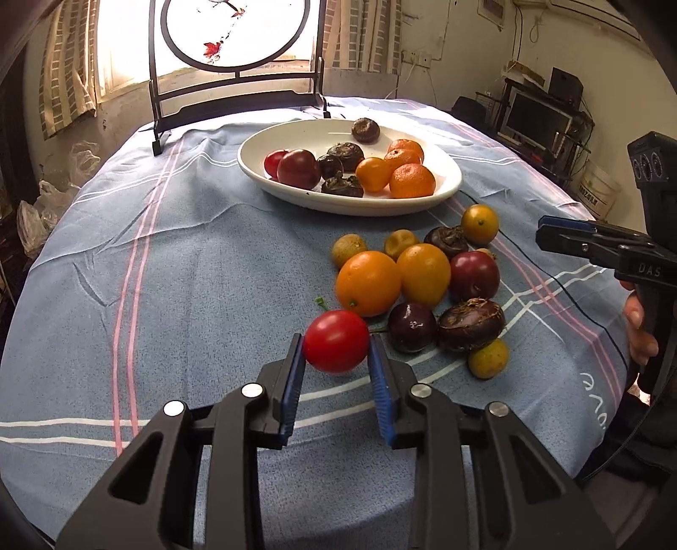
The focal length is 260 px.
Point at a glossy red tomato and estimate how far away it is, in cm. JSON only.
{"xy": [336, 340], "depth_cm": 10.6}
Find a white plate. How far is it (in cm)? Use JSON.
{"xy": [295, 195], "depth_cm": 19.3}
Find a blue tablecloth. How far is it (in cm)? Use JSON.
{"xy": [203, 270], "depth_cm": 17.4}
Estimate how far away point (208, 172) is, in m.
0.256
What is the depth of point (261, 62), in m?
0.375
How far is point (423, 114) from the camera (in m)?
0.636
